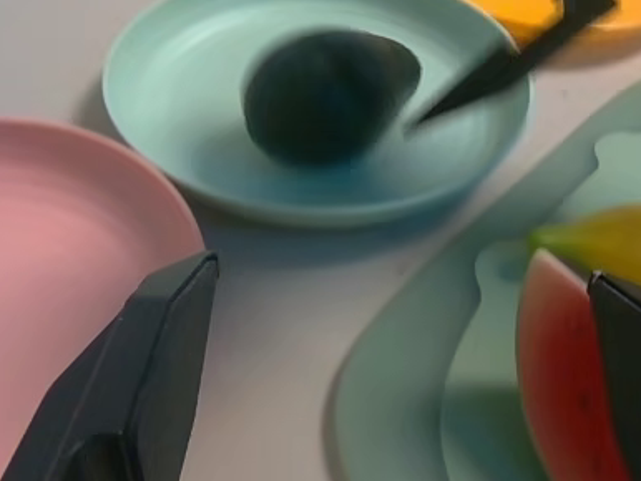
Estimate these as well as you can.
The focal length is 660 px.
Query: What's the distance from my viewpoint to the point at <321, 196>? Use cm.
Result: 26.1 cm.
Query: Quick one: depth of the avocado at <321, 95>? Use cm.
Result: 24.7 cm.
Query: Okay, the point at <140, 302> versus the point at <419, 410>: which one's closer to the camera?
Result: The point at <140, 302>.
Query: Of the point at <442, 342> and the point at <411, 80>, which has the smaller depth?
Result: The point at <442, 342>.
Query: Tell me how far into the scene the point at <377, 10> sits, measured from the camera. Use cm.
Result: 34.8 cm.
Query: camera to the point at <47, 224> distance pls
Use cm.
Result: 24.2 cm.
